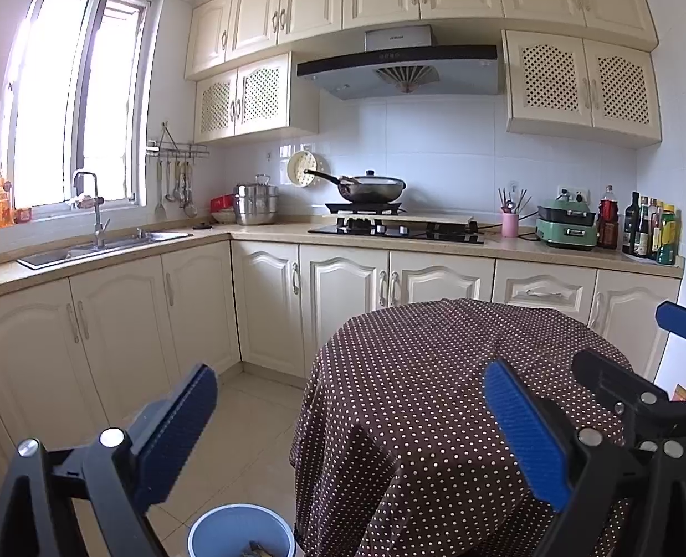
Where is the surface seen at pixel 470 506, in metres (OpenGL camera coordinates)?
(0.139, -0.255, -0.298)

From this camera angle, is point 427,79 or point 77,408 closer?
point 77,408

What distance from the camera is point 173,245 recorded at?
130.3cm

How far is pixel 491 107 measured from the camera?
1487 millimetres

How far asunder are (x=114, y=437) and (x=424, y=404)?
15.90 inches

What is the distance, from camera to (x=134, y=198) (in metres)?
1.71

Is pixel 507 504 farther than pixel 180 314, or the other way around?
pixel 180 314

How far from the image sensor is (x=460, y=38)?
125.2 cm

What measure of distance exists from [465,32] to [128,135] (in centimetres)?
190.6

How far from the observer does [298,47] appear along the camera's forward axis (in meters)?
1.48

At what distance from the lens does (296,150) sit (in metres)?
2.00

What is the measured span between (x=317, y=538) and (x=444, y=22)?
1.78 meters

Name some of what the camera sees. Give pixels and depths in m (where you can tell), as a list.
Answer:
- sink (97,246)
- counter (257,232): 1.558 m
- light blue trash bin (242,554): 0.673 m

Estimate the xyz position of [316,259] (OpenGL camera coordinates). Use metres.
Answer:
(-0.112, 0.081, -1.456)

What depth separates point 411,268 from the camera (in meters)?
1.29

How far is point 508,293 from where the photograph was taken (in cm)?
115.2

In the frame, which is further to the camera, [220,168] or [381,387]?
[220,168]

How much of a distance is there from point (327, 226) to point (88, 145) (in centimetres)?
146.8
